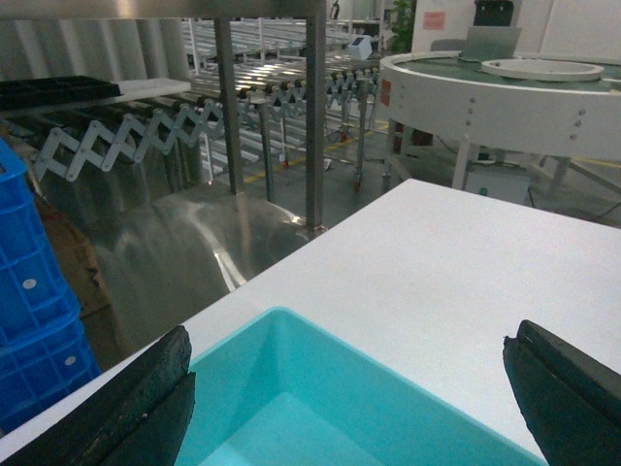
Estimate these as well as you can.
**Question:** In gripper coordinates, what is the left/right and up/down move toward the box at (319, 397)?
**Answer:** 0.8 centimeters to the left and 22.1 centimeters down

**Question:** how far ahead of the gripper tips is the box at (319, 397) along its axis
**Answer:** 15.2 centimeters

